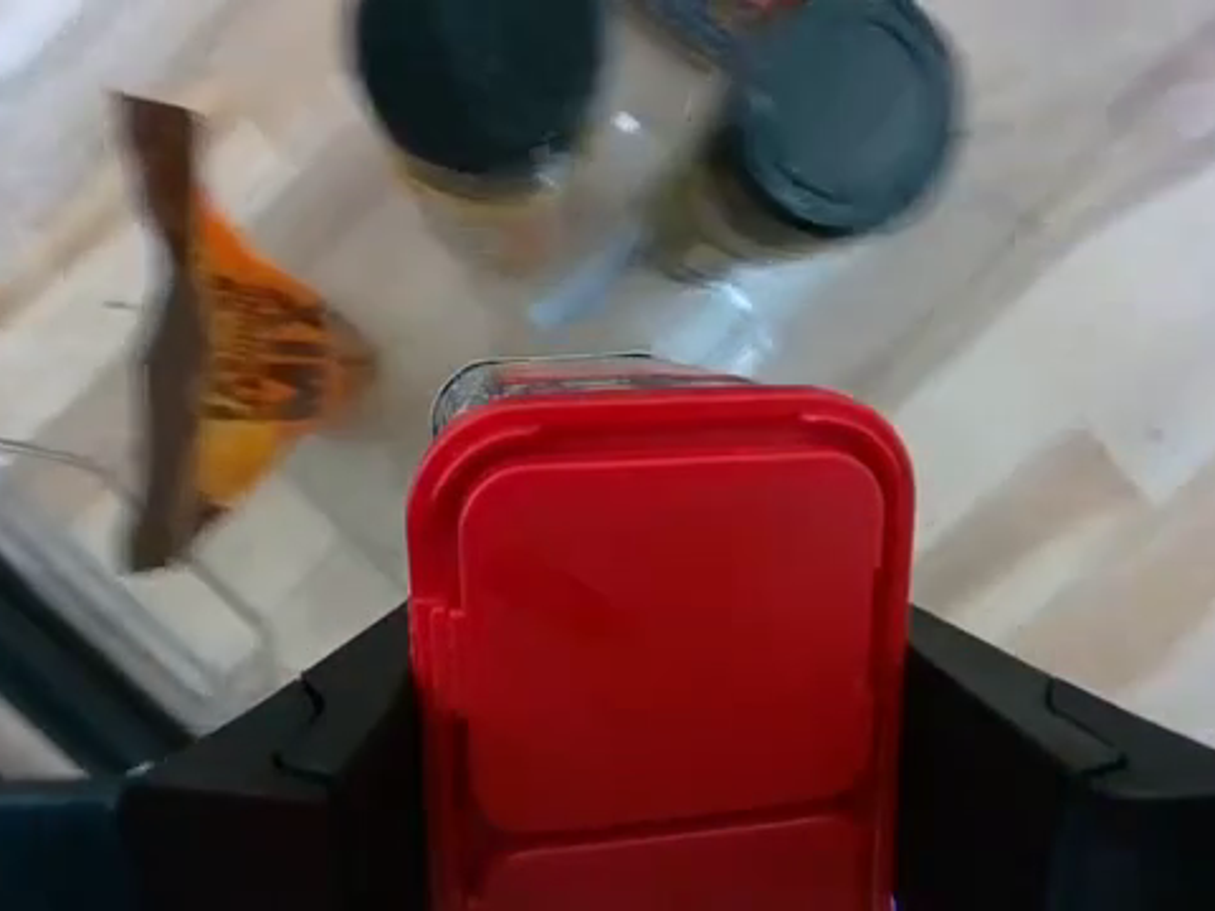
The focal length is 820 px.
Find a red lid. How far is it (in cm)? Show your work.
Pixel: (661, 532)
Opposite edges: (413, 649), (902, 649)
Apparent size = 902 - 413 = 489 px
True size ~ 4.4 cm
Depth = focal length * true size / apparent size = 820 * 4.4 / 489 = 7.4 cm
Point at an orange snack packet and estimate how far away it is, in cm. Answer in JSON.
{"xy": [256, 358], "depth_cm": 17.8}
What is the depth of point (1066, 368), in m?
0.262
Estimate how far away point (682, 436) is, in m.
0.071
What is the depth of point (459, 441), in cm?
7.0
